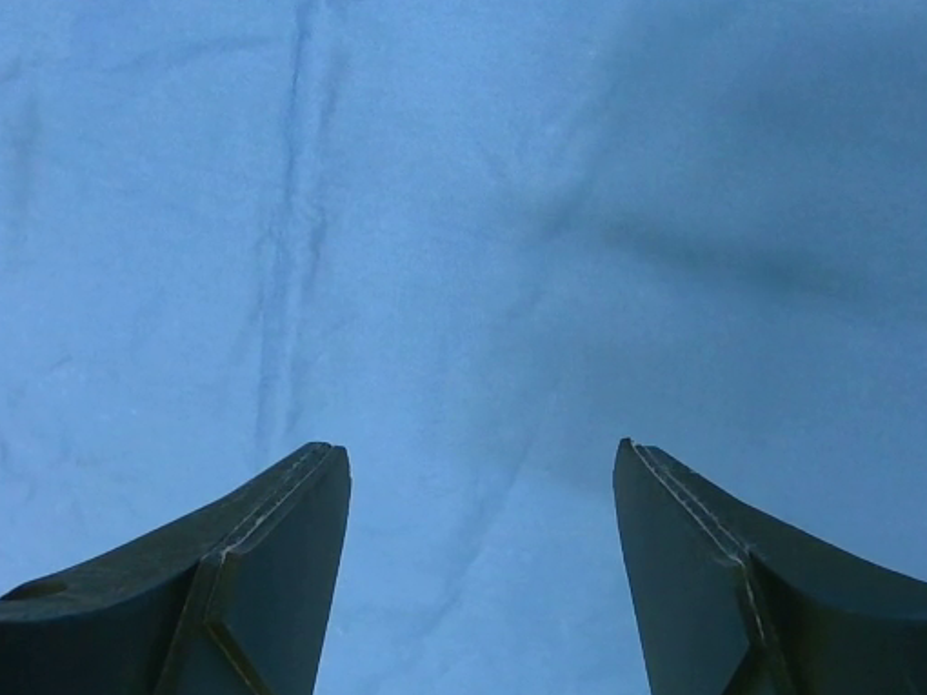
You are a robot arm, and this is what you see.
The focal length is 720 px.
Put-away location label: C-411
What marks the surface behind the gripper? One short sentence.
It has soft creases and wrinkles running across it.
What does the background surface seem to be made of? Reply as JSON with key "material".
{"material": "fabric"}
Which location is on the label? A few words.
Location C-411
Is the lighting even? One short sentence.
No, soft shadows darken the upper right while the left side is brighter.
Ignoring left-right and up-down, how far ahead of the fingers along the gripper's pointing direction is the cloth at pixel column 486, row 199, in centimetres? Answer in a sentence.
The approach-axis offset between the TCP and the cloth at pixel column 486, row 199 is 10.5 cm.
